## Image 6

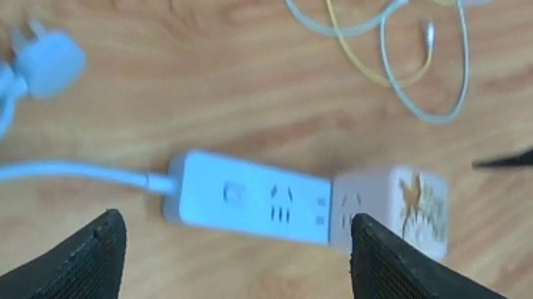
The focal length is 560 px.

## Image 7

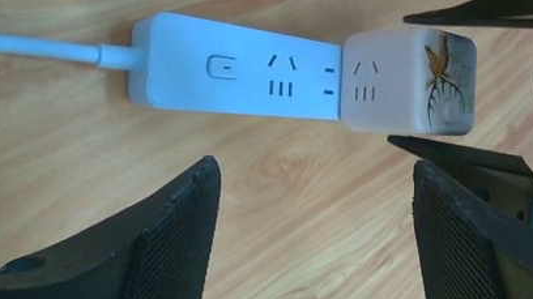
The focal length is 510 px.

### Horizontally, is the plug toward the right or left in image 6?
left

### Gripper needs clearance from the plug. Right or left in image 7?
left

